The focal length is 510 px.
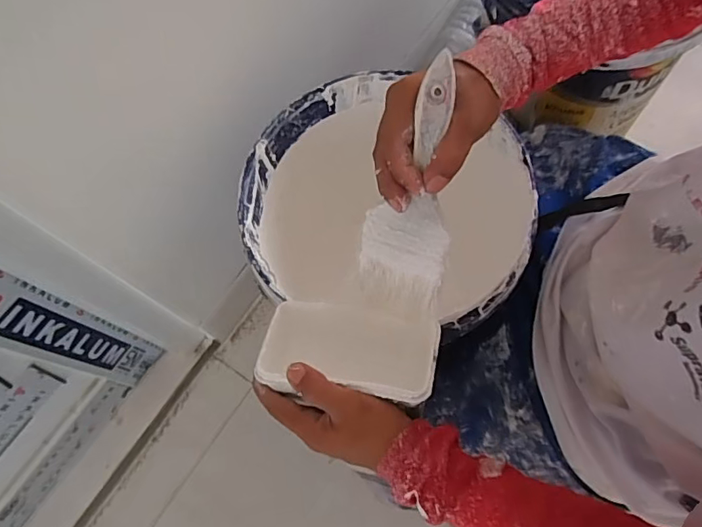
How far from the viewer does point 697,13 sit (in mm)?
384

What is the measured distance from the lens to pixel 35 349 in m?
0.601

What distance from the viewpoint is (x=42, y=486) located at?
732 mm

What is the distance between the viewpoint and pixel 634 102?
27.52 inches

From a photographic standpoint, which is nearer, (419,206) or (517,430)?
(419,206)

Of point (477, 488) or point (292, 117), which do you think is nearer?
point (477, 488)

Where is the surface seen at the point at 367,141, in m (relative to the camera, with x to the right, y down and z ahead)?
(0.022, -0.160, 0.670)

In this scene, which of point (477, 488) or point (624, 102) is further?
point (624, 102)

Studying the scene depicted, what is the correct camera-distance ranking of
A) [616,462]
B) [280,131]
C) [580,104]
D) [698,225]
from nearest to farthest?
[698,225], [616,462], [280,131], [580,104]

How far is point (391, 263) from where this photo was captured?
1.403 feet

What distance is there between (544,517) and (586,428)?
14.6 cm

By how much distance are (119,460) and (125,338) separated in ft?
0.671

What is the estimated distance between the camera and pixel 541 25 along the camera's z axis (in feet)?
1.259

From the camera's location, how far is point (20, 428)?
0.654 meters

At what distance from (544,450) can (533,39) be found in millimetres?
378

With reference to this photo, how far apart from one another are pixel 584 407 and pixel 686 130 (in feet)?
2.375

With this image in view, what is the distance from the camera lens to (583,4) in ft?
1.249

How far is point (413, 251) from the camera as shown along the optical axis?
0.415 metres

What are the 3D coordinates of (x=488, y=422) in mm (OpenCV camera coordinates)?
(144, 166, 532)

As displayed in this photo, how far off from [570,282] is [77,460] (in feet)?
2.405

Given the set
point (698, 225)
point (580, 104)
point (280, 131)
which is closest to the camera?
point (698, 225)

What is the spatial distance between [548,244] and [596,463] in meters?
0.222

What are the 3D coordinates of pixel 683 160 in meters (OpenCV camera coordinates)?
(0.280, -0.087, 0.425)
